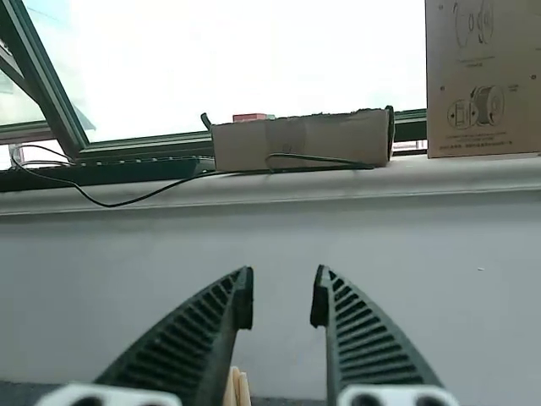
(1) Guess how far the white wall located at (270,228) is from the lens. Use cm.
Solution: 42.6 cm.
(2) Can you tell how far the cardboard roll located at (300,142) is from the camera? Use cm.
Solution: 37.8 cm.
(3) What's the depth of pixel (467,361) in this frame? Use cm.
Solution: 40.3 cm.
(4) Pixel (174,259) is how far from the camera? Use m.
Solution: 0.457 m.
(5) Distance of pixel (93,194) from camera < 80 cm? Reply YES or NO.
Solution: YES.
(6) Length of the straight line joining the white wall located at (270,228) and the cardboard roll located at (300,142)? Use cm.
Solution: 10.5 cm.
